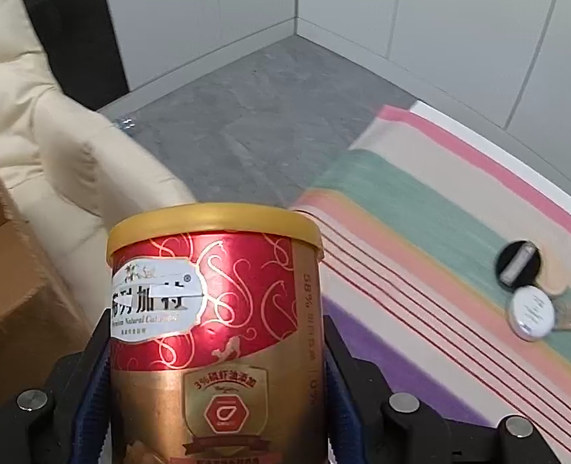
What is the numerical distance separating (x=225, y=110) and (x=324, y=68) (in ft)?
1.37

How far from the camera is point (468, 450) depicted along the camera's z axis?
2.82 inches

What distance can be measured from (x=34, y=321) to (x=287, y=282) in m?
0.17

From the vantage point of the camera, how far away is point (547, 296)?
0.37m

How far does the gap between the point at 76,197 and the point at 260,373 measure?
1.503 feet

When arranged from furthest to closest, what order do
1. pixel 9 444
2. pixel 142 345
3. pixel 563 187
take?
pixel 563 187
pixel 142 345
pixel 9 444

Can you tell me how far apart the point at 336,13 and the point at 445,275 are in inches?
49.01

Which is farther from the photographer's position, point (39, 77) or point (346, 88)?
point (346, 88)

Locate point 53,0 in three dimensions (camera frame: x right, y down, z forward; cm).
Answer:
(-54.9, -57.6, 77.6)

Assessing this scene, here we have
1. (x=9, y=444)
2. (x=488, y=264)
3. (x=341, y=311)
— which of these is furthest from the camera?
(x=488, y=264)

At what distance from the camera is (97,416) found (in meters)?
0.08

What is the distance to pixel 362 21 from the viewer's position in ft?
4.19

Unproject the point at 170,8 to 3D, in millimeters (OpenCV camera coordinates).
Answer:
(-319, -664, 1056)

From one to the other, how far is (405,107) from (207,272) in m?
1.34

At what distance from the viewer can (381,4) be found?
46.33 inches

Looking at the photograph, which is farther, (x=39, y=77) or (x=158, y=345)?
(x=39, y=77)

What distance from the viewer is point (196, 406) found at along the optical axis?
71mm

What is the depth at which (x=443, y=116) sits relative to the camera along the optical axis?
0.55 meters

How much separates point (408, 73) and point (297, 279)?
138.4 centimetres

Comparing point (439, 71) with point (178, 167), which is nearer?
point (178, 167)

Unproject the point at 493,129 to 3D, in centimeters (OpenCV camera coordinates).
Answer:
(67.3, -31.1, 116.7)

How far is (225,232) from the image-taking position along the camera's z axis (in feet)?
0.27

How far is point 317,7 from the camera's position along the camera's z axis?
1372 mm
